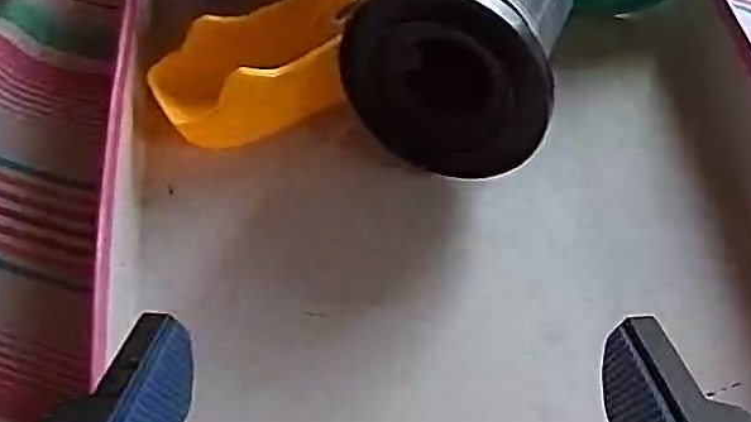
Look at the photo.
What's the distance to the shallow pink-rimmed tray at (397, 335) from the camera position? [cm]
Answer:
19cm
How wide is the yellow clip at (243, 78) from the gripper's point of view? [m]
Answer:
0.03m
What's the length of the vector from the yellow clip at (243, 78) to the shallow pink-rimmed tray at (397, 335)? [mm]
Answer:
75mm
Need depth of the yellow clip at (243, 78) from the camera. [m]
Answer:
0.19m
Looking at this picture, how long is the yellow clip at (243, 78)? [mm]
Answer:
51mm
